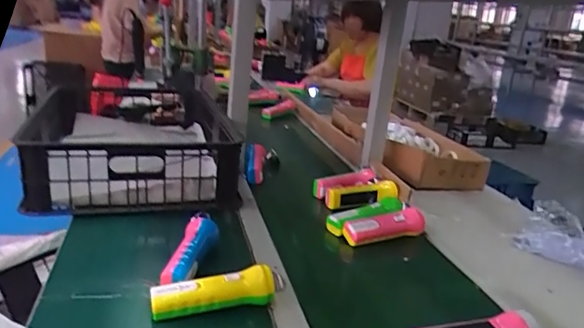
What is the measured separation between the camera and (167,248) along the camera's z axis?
0.833 m

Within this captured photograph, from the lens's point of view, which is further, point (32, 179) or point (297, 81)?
point (297, 81)

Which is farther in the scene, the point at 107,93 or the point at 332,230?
the point at 107,93

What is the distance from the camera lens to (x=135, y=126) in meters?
1.464

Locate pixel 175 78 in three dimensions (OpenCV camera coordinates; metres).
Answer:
(-0.365, -0.270, 1.514)

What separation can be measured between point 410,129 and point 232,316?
1095 millimetres

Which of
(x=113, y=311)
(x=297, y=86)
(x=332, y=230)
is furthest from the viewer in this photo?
(x=297, y=86)

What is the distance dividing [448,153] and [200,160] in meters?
0.783

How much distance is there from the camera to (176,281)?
0.636 metres

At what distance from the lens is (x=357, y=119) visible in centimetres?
160.7

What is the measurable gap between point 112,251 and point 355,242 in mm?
421

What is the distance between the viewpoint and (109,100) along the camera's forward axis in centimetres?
148.2

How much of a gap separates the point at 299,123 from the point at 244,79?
77.2 centimetres

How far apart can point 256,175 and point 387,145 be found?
0.370 metres

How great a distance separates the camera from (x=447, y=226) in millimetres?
1009

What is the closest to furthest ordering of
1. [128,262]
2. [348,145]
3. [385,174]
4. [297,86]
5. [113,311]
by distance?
[113,311], [128,262], [385,174], [348,145], [297,86]

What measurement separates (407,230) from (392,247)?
0.050 metres

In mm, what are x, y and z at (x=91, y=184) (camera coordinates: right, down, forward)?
(-363, 37, 870)

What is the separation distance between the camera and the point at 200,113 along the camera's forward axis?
138.5 centimetres

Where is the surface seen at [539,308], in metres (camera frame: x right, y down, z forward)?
(0.402, 0.234, 0.788)

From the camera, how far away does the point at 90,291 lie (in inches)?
26.51

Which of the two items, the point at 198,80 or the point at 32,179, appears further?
the point at 198,80

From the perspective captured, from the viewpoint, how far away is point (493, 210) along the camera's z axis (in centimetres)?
113.5
